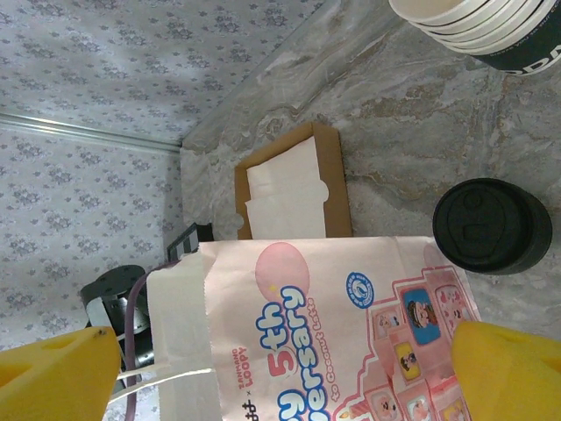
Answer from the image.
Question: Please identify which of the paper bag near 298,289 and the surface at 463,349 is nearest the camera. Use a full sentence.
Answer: The paper bag near 298,289 and the surface at 463,349 differ in depth, and the closer of them is the surface at 463,349.

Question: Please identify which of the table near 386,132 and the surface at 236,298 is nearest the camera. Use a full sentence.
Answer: The table near 386,132 and the surface at 236,298 differ in depth, and the closer of them is the surface at 236,298.

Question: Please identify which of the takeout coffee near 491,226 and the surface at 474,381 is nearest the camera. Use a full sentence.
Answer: The takeout coffee near 491,226 and the surface at 474,381 differ in depth, and the closer of them is the surface at 474,381.

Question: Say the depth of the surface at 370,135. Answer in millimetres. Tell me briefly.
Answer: The surface at 370,135 sits 476 mm from the camera.

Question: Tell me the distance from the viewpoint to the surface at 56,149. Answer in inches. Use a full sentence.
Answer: From the viewpoint of this photo, the surface at 56,149 is 33.2 in away.

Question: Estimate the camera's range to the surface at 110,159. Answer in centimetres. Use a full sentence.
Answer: Relative to the camera, the surface at 110,159 sits at a depth of 92.1 cm.

